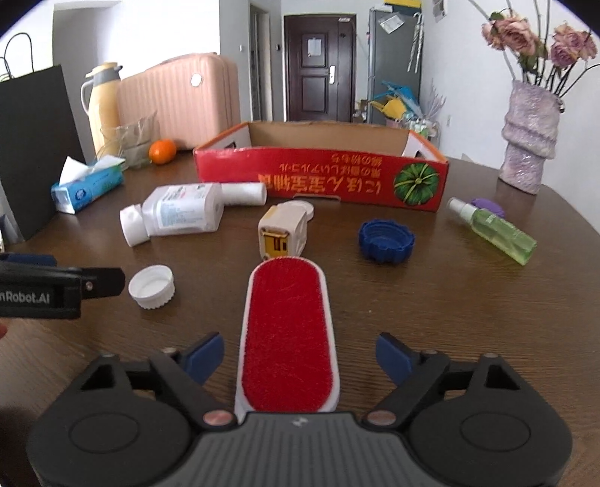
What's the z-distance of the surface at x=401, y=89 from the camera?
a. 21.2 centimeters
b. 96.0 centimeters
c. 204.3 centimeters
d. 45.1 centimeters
c. 204.3 centimeters

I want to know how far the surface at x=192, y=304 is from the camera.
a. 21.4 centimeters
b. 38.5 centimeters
a. 21.4 centimeters

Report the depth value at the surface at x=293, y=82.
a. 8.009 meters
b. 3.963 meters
b. 3.963 meters

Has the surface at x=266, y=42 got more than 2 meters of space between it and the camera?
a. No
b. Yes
b. Yes

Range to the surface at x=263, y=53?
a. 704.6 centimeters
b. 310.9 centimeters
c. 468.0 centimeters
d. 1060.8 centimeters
b. 310.9 centimeters

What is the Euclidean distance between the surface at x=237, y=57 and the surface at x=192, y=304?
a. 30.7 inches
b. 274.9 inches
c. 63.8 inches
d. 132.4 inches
d. 132.4 inches

